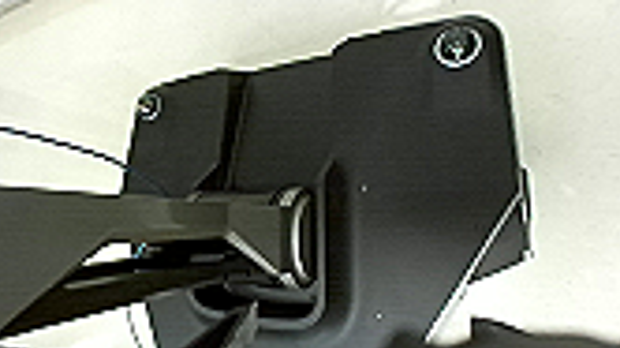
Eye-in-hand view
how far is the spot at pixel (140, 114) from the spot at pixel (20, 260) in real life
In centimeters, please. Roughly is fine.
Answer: 52 cm
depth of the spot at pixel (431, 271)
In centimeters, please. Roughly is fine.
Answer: 39 cm
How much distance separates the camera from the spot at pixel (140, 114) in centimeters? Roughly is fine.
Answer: 64 cm
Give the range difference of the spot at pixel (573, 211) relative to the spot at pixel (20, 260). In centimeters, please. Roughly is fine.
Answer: 41 cm
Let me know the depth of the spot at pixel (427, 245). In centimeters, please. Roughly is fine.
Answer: 39 cm
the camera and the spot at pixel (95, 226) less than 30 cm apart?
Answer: Yes
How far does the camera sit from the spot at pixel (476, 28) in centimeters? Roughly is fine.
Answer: 43 cm
